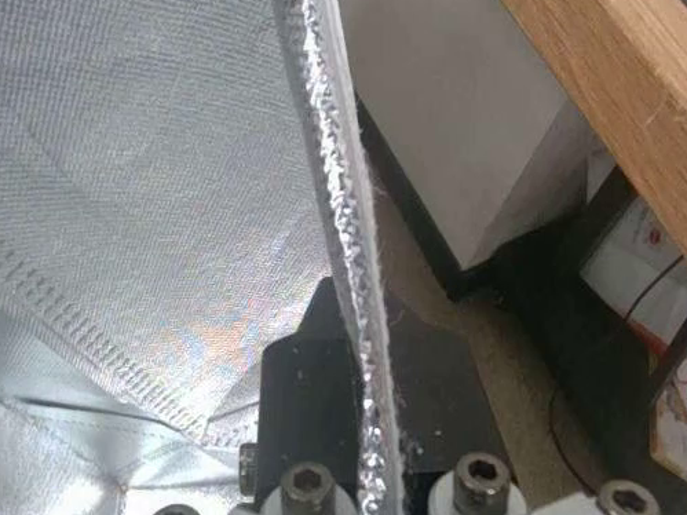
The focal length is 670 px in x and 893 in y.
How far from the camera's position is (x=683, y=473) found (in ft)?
3.519

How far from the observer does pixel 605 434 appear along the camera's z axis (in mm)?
1075

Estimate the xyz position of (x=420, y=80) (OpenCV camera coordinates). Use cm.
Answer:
(12.6, -22.3, 116.9)

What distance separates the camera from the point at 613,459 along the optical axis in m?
1.057

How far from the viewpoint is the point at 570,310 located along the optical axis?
3.861 feet

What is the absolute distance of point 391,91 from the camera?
4.026 ft

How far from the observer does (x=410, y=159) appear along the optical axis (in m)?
1.221

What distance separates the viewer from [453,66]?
110.9cm

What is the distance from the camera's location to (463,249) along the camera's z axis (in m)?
1.168

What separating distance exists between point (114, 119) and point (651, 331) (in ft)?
3.580

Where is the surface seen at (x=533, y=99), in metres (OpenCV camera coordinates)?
(0.271, -0.169, 1.010)

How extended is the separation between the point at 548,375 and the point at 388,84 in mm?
477

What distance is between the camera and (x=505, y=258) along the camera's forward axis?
3.879ft

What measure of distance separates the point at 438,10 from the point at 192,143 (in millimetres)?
994

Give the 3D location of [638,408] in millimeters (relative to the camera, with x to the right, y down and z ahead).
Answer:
(474, 186, 1119)
